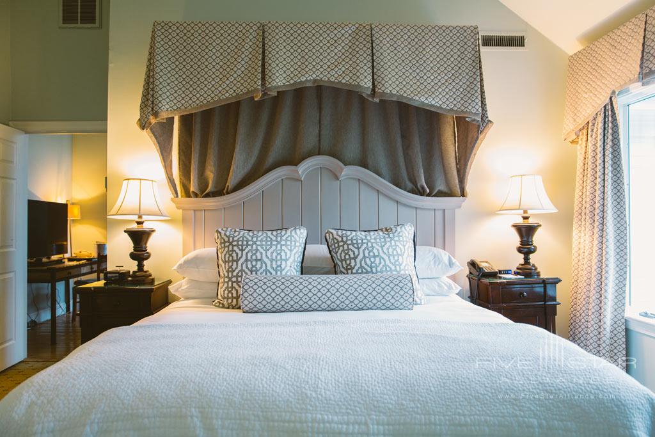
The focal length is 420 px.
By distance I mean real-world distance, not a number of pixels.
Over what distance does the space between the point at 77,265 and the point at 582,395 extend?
4.70 metres

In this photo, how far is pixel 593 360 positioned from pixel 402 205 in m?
1.75

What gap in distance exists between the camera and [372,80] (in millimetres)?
2553

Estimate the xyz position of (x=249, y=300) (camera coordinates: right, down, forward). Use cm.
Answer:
(-37, 38, 199)

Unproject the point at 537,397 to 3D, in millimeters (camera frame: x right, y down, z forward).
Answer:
(553, 471, 1116)

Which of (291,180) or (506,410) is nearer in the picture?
(506,410)

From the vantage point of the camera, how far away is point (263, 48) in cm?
256

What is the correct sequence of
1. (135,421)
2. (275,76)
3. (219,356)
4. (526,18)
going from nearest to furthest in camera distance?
(135,421), (219,356), (275,76), (526,18)

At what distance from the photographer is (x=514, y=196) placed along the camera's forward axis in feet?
9.36

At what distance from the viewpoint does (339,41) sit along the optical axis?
2.56 meters

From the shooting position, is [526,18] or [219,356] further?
[526,18]

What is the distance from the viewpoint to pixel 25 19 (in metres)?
3.33

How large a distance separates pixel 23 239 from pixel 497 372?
356 centimetres

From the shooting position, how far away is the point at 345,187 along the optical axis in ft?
9.58

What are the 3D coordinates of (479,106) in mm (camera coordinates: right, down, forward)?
(928, -684, 2594)

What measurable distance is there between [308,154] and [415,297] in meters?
1.28

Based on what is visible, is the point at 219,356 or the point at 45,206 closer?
the point at 219,356

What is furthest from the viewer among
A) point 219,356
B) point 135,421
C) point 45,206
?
point 45,206

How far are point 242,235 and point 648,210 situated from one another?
8.33 ft

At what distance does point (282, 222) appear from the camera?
2898mm

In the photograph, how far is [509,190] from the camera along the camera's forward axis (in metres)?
2.91

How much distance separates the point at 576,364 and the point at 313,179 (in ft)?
6.51

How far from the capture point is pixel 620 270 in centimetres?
267
